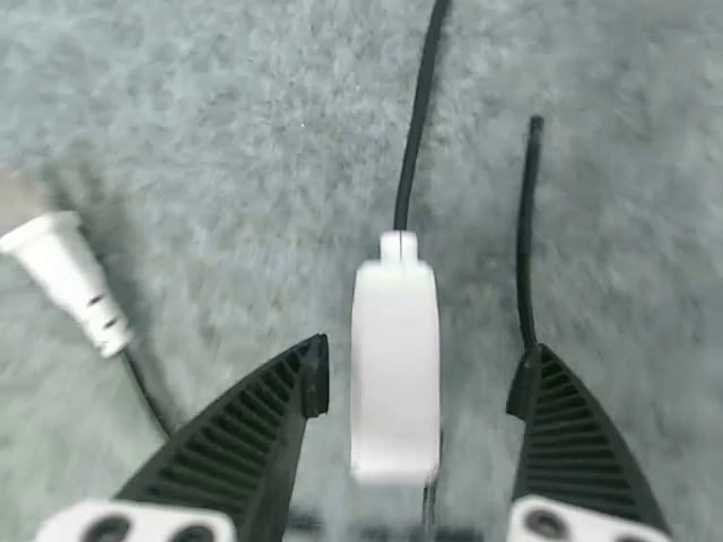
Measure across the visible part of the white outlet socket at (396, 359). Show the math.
Real size: about 2.1 cm
Endpoints: (351, 359), (440, 359)
Apparent size = 440 - 351 = 89 px
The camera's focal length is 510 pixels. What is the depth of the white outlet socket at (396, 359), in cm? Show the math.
Distance from the camera = focal length * real size / apparent size = 510 * 2.1 / 89 = 12.0 cm
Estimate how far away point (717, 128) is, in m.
0.152
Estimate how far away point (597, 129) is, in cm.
15.2
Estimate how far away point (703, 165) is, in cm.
15.2
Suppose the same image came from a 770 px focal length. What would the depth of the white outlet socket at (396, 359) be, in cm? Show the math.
Distance from the camera = focal length * real size / apparent size = 770 * 2.1 / 89 = 18.2 cm
